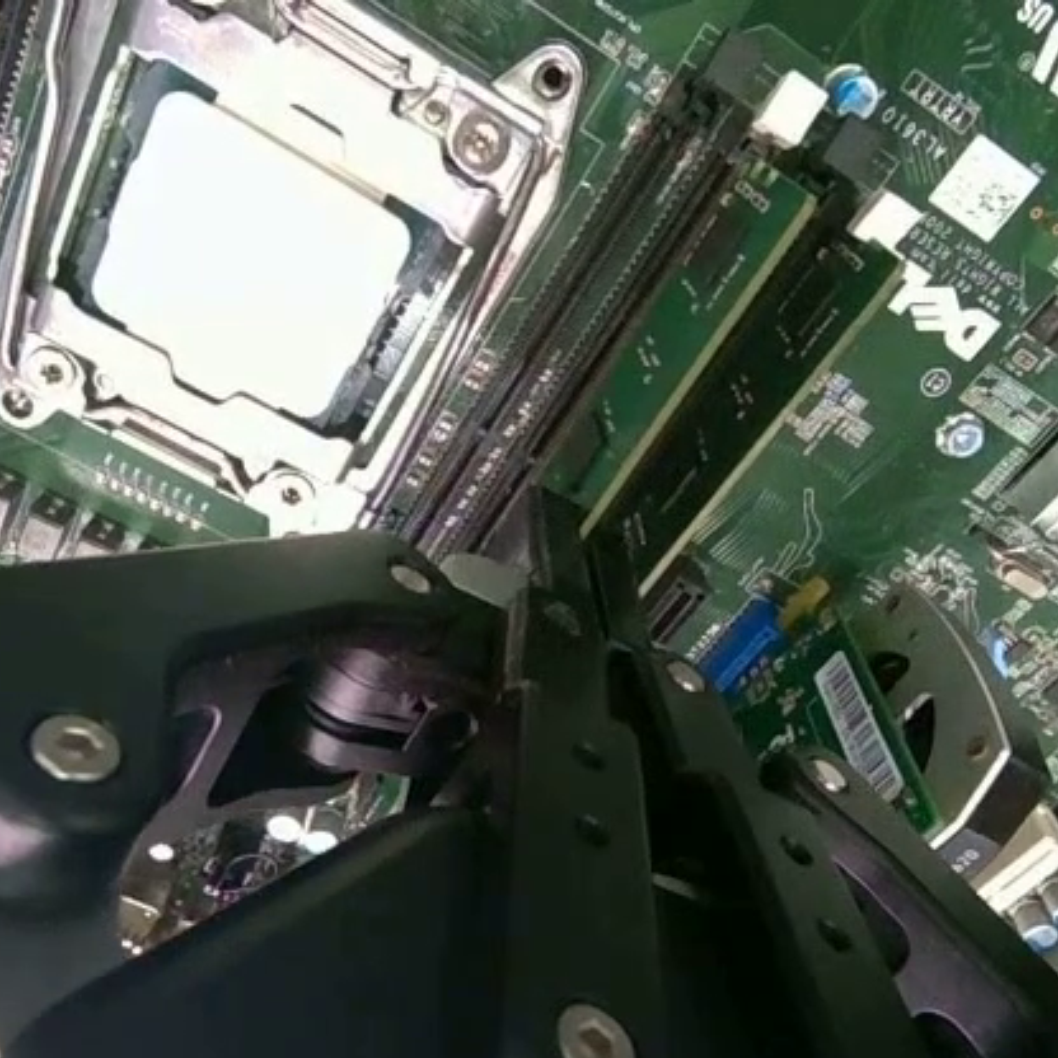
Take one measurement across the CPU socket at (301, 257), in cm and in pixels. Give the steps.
Real size ≈ 7.7 cm
Endpoints: (30, 190), (494, 306)
Apparent size = √((494 - 30)² + (306 - 190)²) = 478 px
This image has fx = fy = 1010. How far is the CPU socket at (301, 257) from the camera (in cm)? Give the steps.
Depth = focal length · real size / apparent size = 1010 · 7.7 / 478 = 16.3 cm
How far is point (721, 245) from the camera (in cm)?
15.6
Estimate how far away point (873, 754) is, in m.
0.152
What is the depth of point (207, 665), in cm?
8.9
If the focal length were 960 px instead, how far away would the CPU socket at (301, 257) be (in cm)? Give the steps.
Depth = focal length · real size / apparent size = 960 · 7.7 / 478 = 15.5 cm
